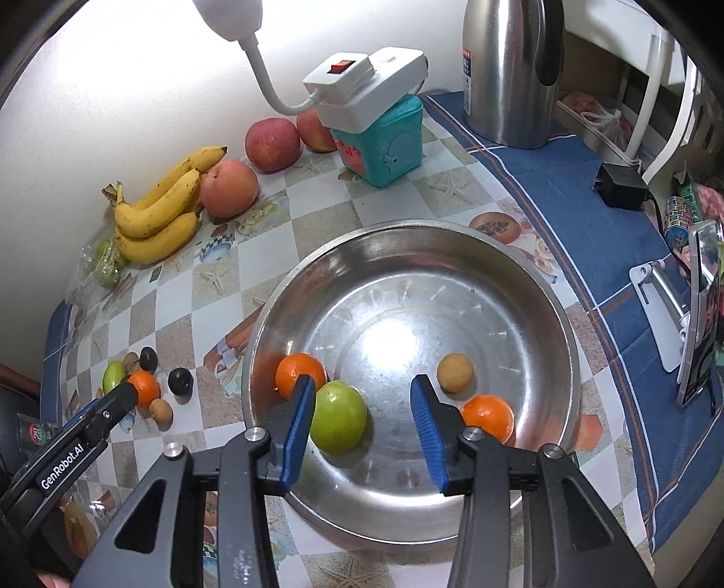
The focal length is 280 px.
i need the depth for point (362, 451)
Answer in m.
0.181m
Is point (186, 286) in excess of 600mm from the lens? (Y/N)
N
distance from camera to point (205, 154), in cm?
28.0cm
